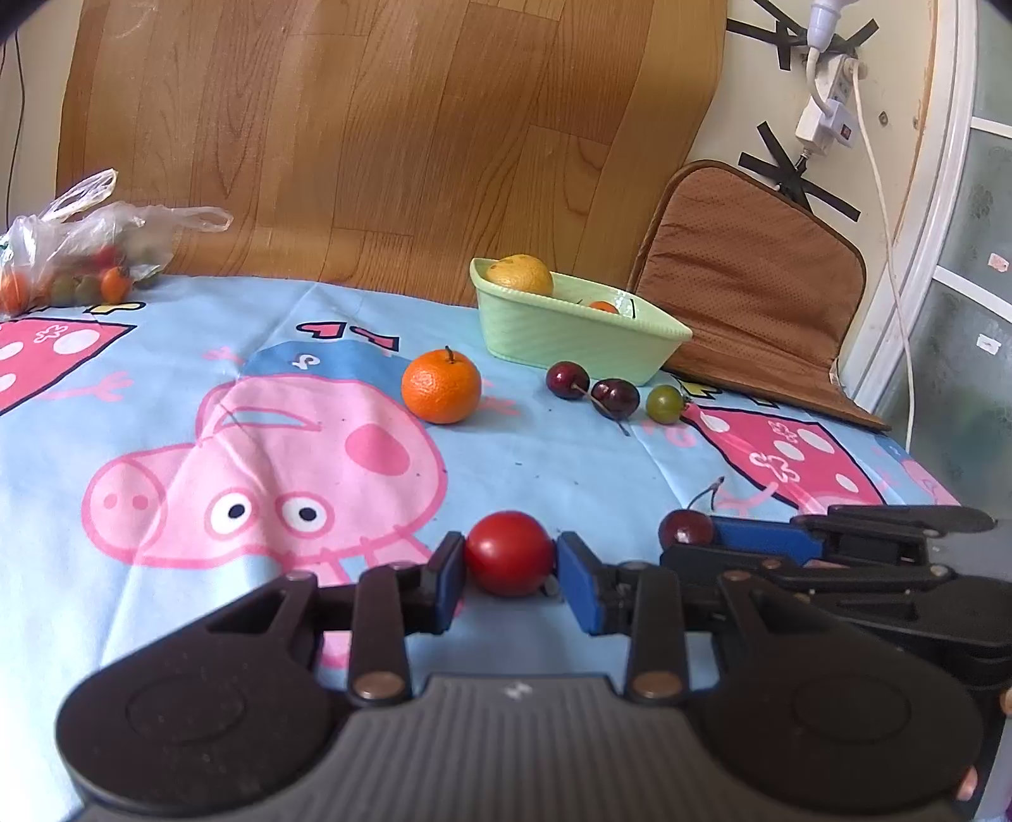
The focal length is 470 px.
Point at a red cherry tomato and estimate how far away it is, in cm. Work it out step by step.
Position in the image: (507, 552)
Endpoints: (509, 511), (509, 595)
Apparent size = 595 - 511 = 84 px
Real size ≈ 2.8 cm
Depth = focal length * real size / apparent size = 470 * 2.8 / 84 = 15.7 cm
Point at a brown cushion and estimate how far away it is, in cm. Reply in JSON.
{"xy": [767, 286], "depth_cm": 51.7}
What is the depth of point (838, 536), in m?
0.164
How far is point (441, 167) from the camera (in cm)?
41.4
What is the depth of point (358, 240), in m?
0.445
